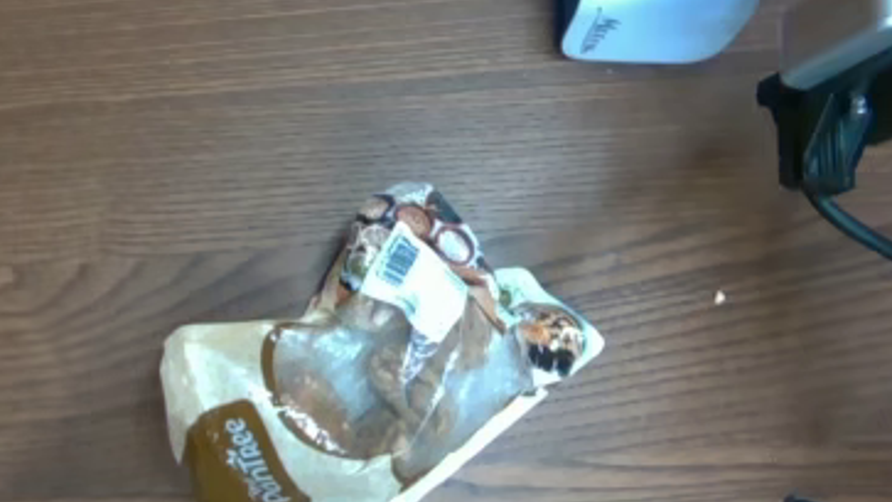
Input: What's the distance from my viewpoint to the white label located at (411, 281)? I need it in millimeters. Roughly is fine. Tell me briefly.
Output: 377 millimeters from the camera.
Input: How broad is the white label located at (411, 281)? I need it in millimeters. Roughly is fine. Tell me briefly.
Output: Approximately 30 millimeters.
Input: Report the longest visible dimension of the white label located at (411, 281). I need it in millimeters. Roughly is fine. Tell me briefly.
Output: Probably 48 millimeters.
